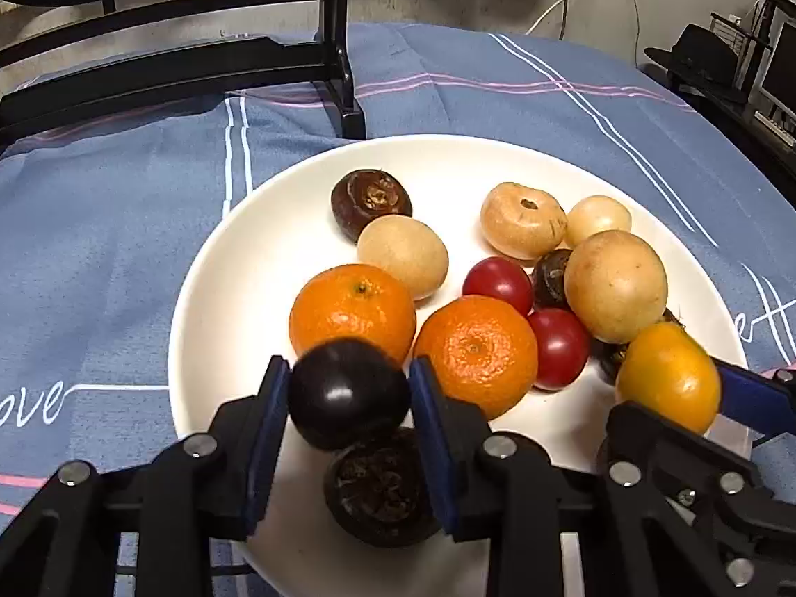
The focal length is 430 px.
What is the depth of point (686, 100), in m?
0.82
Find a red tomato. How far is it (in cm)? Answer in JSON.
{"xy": [562, 338], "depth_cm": 14.7}
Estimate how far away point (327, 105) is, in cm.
32.3
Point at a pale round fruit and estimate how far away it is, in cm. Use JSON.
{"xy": [395, 244], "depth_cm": 17.1}
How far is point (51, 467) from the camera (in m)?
0.12
